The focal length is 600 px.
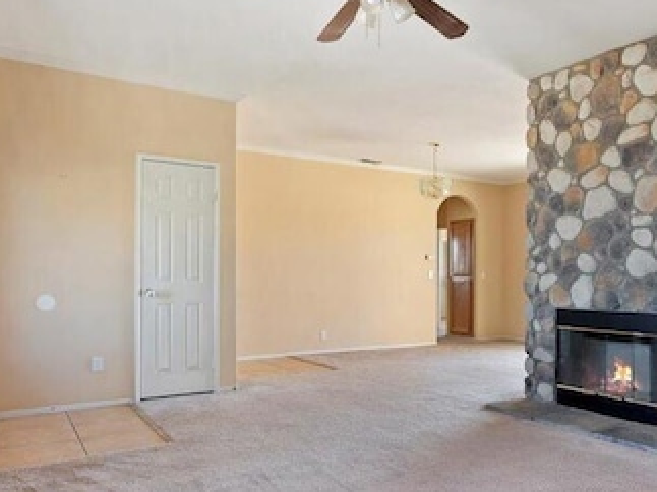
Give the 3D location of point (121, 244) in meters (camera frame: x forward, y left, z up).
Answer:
(5.15, 1.66, -0.01)

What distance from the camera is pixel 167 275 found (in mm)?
5313

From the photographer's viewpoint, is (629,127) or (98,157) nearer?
(629,127)

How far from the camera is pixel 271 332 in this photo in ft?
25.7

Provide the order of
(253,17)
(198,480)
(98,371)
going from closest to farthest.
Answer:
(198,480), (253,17), (98,371)

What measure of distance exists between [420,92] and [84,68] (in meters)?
2.70

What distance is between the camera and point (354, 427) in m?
4.19

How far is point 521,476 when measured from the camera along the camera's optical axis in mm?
3044

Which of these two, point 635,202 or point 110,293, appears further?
point 110,293

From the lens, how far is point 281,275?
7.94 meters

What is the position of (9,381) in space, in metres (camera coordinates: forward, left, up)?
(4.72, 2.33, -1.02)

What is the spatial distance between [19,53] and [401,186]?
5.32 metres

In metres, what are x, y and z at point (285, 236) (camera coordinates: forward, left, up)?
(7.98, 0.52, 0.10)

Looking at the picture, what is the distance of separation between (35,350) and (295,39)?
3021 millimetres

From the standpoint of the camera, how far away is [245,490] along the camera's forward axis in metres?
2.99

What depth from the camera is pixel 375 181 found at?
870 cm

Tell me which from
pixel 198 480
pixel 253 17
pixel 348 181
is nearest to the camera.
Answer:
pixel 198 480

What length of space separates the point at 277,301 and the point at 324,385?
2.25m

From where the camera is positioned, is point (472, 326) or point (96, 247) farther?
point (472, 326)

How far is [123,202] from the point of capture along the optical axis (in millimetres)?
5183

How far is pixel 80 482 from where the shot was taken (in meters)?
3.17

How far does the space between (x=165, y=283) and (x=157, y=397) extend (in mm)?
959

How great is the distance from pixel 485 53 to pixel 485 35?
34 centimetres
